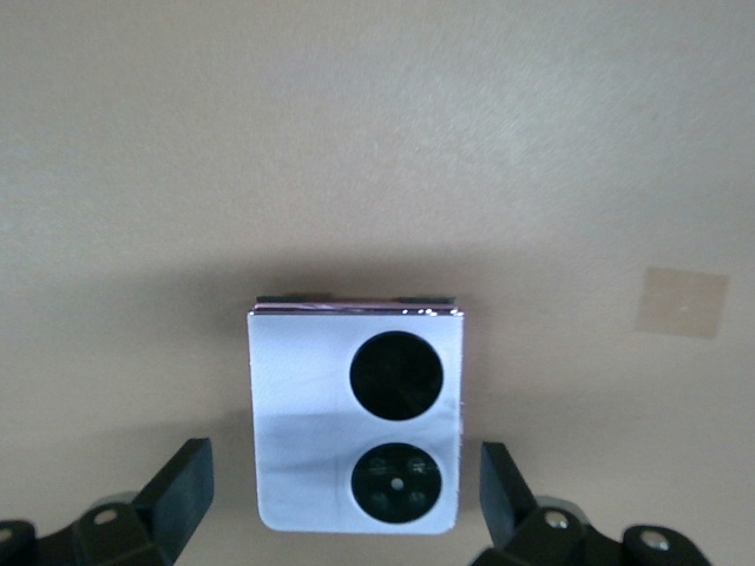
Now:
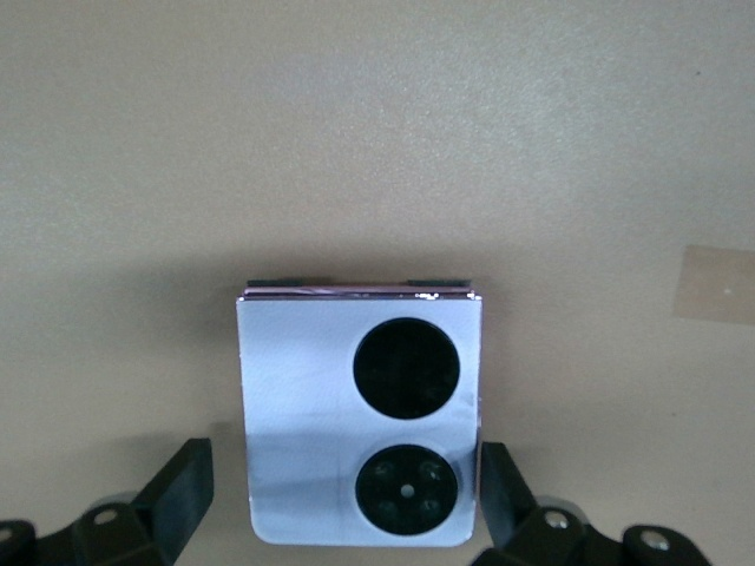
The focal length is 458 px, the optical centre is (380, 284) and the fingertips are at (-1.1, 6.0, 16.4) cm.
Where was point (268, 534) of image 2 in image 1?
[273, 521]
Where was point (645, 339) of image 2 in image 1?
[611, 350]
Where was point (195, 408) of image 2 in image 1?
[203, 405]
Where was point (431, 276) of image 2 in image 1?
[420, 293]
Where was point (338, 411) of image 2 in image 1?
[336, 413]
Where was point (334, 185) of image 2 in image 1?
[334, 193]
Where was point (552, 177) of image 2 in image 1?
[532, 195]
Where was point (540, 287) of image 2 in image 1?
[518, 303]
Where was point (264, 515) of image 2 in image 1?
[270, 504]
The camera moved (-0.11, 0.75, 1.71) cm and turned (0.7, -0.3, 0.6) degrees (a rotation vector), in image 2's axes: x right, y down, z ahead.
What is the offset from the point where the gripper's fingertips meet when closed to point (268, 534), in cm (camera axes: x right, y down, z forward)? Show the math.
Match in image 1: (273, 521)
Lens distortion: small
With the camera's turn undone = (273, 521) rotated by (-0.7, 0.3, -0.6) degrees = (277, 529)
Disparity in x = 277 − 268 = 9 px, too small to triangulate
Estimated depth ≈ 14.5 cm
Right of the camera = (x − centre x) × depth ÷ focal length = (268 − 380) × 14.5 ÷ 458 = -3.5 cm
Down from the camera = (y − centre y) × depth ÷ focal length = (534 − 284) × 14.5 ÷ 458 = 7.9 cm
From the fingertips = (right, down, depth) − fingertips = (-3.5, 7.9, 14.5) − (-1.1, 6.0, 16.4) = (-2.4, 1.9, -1.9) cm
Is that point where the fingertips would close? maybe
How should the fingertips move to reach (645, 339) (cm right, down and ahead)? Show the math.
Match in image 1: (611, 350)
Lens distortion: small
With the camera's turn undone = (611, 350) rotated by (-0.7, 0.3, -0.6) degrees = (615, 353)
Disparity in x = 615 − 645 = -30 px
Pixels from centre = 615 − 380 = 235 px
Depth = (focal length × move right − pixels from centre × move ahead) ÷ disparity = (458 × (-0.11) − 235 × 1.71) ÷ (-30) = (-50.38 − 401.85) ÷ (-30) = -452.23 ÷ (-30) = 15.1 cm
Right of the camera = (x − centre x) × depth ÷ focal length = (645 − 380) × 15.1 ÷ 458 = 8.7 cm
Down from the camera = (y − centre y) × depth ÷ focal length = (339 − 284) × 15.1 ÷ 458 = 1.8 cm
From the fingertips = (right, down, depth) − fingertips = (8.7, 1.8, 15.1) − (-1.1, 6.0, 16.4) = (9.8, -4.2, -1.3) cm
Is that point where the fingertips would close? no
